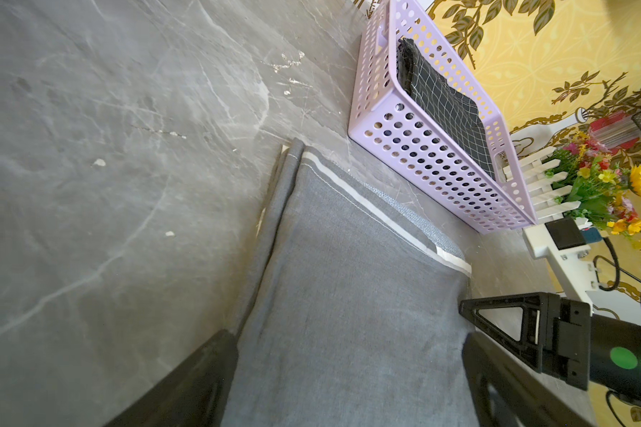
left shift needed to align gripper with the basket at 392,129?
no

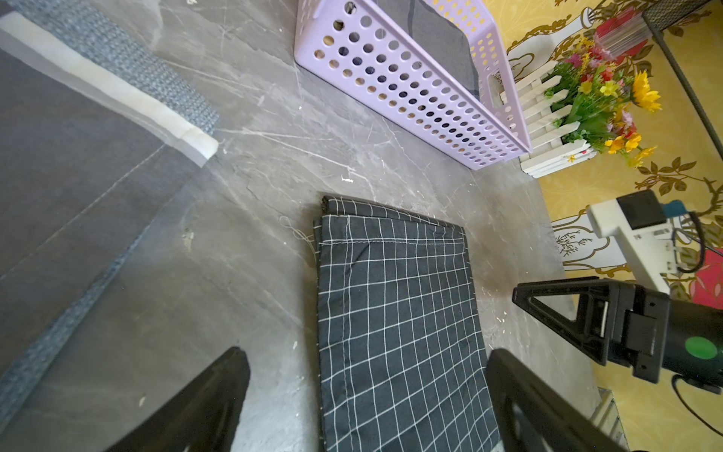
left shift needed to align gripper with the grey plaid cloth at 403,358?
no

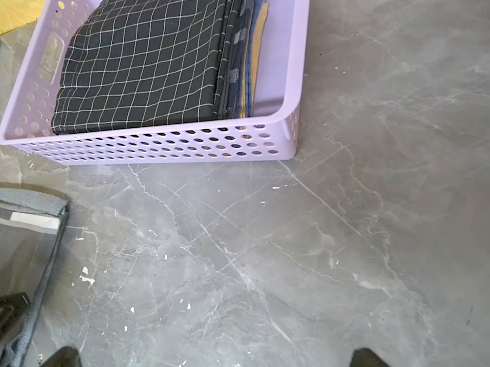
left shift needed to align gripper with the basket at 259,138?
no

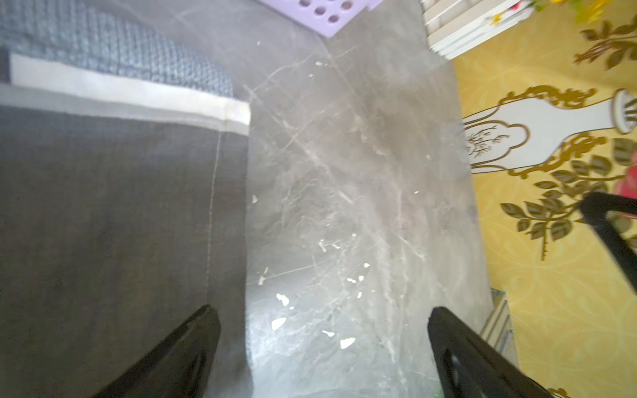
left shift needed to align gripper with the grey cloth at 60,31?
yes

